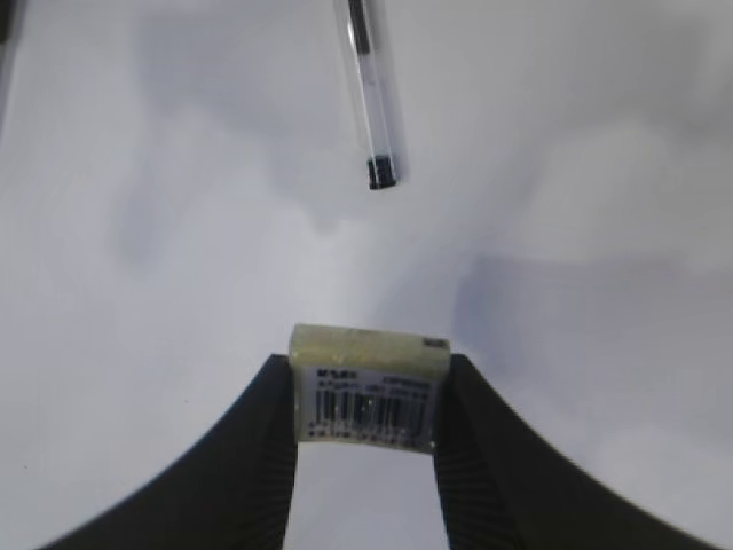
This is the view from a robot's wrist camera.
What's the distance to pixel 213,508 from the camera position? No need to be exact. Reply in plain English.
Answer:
In this image, the depth of pixel 213,508 is roughly 67 mm.
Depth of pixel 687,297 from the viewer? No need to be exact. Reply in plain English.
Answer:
The distance between the camera and pixel 687,297 comes out to 171 mm.
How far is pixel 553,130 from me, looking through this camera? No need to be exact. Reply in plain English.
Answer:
In camera coordinates, pixel 553,130 has a depth of 161 mm.
